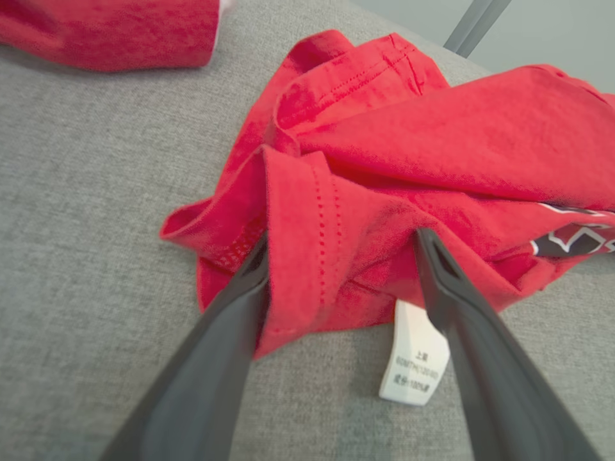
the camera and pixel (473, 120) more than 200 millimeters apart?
no
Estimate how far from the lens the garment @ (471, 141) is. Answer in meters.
The garment @ (471, 141) sits about 0.121 meters away.
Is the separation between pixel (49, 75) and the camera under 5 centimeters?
no
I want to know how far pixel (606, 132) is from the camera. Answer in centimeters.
It's roughly 12.9 centimeters from the lens.
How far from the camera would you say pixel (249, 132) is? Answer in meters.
I'd estimate 0.118 meters.
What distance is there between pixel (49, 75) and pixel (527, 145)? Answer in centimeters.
Straight line: 19.0 centimeters.
